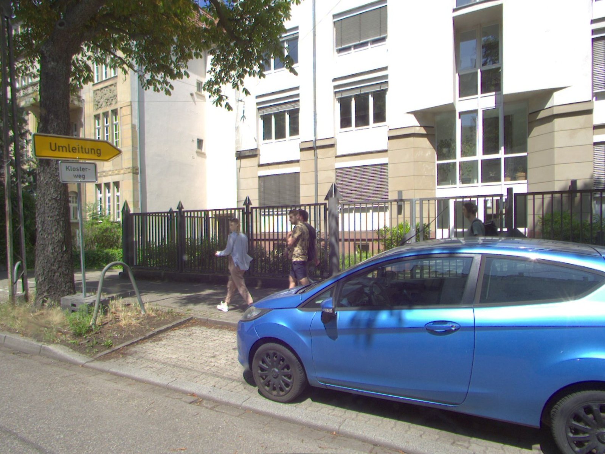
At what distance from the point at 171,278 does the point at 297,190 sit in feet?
22.3

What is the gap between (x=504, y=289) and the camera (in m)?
2.67

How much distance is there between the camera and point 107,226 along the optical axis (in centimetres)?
2043

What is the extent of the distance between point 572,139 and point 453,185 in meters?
3.60

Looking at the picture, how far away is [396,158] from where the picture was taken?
45.0 ft

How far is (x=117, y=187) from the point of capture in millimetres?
21814

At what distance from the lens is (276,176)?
16.3 meters

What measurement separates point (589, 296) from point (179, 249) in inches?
400

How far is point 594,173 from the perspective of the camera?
36.1 ft

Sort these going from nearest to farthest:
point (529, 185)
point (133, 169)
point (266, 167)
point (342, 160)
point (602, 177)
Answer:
1. point (602, 177)
2. point (529, 185)
3. point (342, 160)
4. point (266, 167)
5. point (133, 169)

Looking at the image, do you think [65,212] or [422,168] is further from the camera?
[422,168]

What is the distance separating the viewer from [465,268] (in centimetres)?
299

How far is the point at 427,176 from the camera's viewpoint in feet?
44.3

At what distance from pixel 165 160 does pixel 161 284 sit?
14387mm

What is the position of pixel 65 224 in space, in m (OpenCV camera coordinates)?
(-4.18, -0.03, 6.51)

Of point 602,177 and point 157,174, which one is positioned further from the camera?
point 157,174

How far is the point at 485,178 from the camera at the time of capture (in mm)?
15018

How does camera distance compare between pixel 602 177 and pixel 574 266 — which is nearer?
pixel 574 266

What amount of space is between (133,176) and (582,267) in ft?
71.6

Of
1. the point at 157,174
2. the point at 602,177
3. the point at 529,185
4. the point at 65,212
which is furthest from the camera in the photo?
the point at 157,174

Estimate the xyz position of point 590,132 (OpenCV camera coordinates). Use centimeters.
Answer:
(849, -266, 1105)

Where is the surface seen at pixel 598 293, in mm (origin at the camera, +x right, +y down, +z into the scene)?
(1933, 420, 2437)

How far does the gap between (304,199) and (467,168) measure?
20.7ft
